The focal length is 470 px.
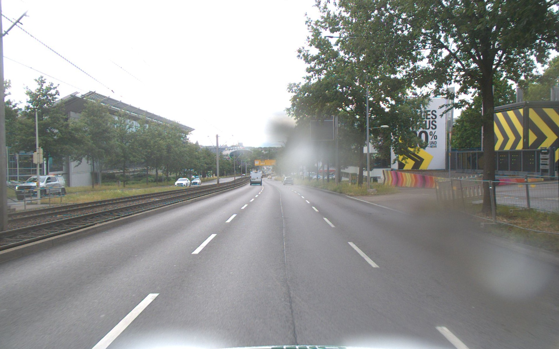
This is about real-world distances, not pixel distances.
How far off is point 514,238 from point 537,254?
3.93 feet

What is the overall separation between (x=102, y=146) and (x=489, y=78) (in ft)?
191

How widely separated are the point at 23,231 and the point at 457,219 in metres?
12.4

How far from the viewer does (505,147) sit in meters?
44.5

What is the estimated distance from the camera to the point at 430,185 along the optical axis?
37.1m

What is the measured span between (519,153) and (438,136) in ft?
40.6

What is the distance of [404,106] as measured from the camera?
33994mm

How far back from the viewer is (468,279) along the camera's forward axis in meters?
6.99

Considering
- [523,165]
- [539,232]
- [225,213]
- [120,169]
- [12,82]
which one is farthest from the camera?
[120,169]

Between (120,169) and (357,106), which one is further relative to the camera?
(120,169)

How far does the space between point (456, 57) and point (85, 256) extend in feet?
41.9

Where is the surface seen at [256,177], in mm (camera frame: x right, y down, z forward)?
(-4589, 948, 79681)

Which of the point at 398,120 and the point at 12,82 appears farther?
the point at 12,82

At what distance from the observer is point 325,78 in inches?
1346

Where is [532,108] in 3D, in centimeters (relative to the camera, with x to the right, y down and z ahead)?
(2179, -531, 4129)

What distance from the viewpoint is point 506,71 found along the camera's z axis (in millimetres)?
16903

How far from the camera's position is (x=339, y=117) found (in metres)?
50.0

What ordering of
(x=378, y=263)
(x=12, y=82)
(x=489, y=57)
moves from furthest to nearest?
(x=12, y=82)
(x=489, y=57)
(x=378, y=263)

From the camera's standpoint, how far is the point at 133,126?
252ft

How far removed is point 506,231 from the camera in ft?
36.6

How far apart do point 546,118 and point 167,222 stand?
126 feet

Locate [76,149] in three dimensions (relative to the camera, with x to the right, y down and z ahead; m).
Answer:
(-22.58, -2.27, 51.09)

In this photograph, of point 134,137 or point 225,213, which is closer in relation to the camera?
point 225,213
